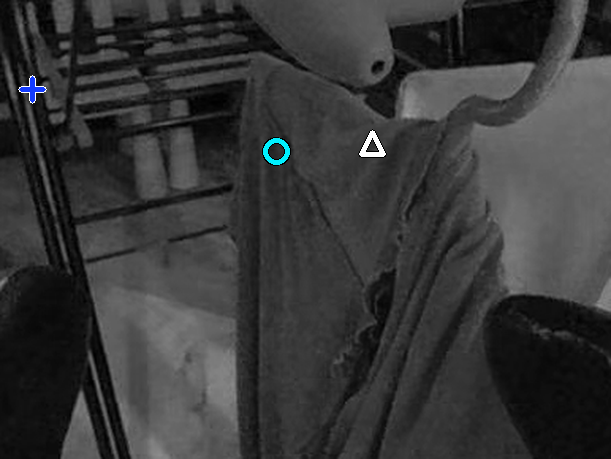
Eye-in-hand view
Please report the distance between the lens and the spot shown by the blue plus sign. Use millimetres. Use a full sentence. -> In camera coordinates, the spot shown by the blue plus sign has a depth of 642 mm.
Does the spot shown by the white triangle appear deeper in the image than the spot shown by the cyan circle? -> no
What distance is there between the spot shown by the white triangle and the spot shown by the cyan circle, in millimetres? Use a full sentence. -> The distance from the spot shown by the white triangle to the spot shown by the cyan circle is 88 mm.
